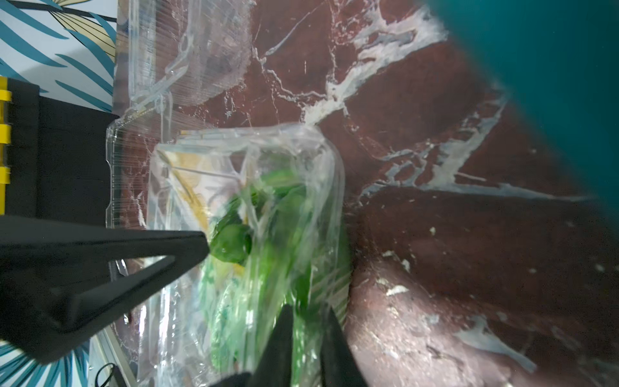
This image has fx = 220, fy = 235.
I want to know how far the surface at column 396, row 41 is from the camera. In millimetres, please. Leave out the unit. 118
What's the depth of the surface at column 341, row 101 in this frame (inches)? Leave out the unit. 5.4
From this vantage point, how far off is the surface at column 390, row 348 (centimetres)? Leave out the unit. 11.7
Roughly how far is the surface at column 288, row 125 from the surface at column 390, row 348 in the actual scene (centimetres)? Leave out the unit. 14.5
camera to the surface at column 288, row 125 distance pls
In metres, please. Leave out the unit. 0.163
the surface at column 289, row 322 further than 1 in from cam yep
